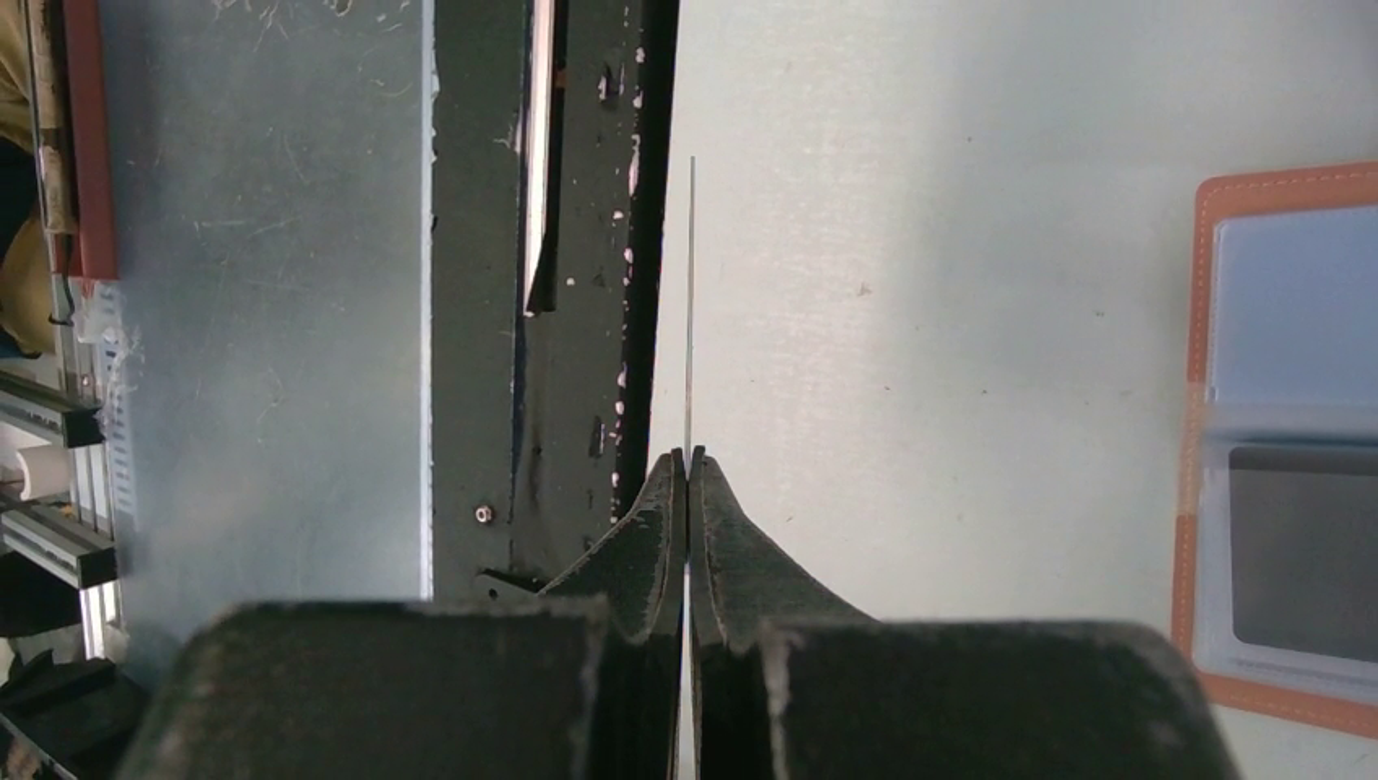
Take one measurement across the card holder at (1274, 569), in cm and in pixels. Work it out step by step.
Real span: about 15.9 cm
Opposite edges: (1274, 173), (1274, 715)
Span in pixels = 715 - 173 = 542 px
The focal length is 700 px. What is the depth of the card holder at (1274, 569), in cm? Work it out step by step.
Distance from the camera = focal length * real span / span in pixels = 700 * 15.9 / 542 = 20.5 cm
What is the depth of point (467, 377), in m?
0.353
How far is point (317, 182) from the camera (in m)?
0.391
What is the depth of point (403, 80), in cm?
34.8
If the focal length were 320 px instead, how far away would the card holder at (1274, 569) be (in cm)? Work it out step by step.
Distance from the camera = focal length * real span / span in pixels = 320 * 15.9 / 542 = 9.4 cm
